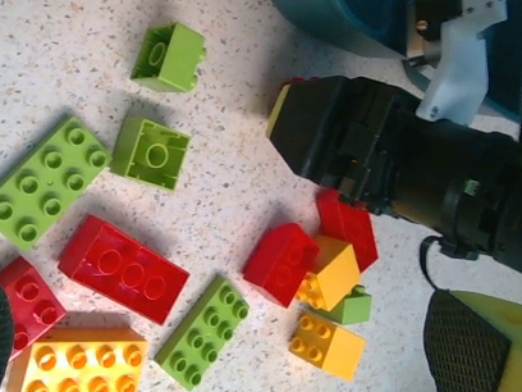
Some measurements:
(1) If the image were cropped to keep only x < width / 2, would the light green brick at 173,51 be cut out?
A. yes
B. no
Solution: B
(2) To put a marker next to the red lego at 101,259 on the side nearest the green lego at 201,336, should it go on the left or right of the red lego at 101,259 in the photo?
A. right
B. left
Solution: A
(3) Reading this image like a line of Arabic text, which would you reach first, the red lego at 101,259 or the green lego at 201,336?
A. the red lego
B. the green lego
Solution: B
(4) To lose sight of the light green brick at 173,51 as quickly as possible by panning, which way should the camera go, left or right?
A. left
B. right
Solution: B
